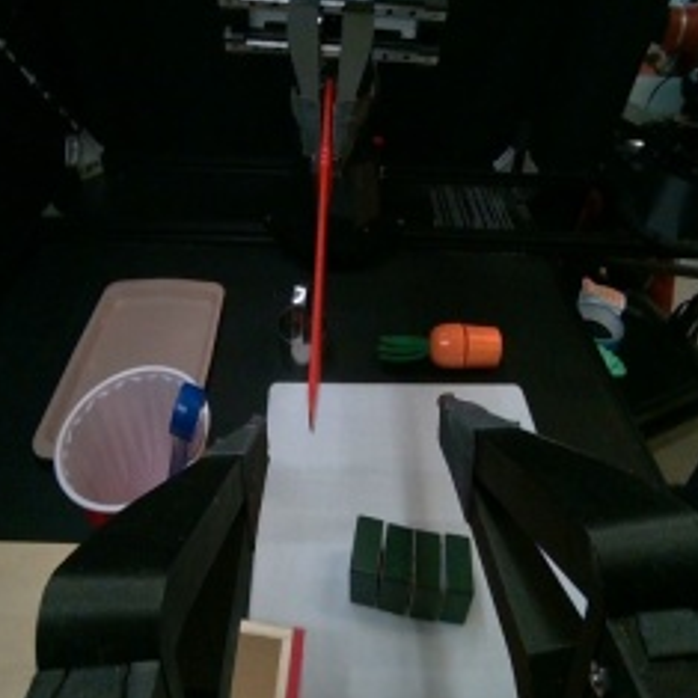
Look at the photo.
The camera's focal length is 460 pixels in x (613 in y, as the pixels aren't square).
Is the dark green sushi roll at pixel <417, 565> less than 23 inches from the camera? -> Yes
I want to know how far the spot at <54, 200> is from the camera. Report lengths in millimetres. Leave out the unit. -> 622
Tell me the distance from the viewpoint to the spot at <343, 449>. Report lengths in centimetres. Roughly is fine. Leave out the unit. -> 41
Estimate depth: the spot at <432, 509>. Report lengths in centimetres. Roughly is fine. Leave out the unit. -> 38
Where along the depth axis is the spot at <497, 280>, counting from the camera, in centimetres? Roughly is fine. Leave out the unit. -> 57
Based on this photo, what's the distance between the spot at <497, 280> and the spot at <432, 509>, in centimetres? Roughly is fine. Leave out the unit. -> 28
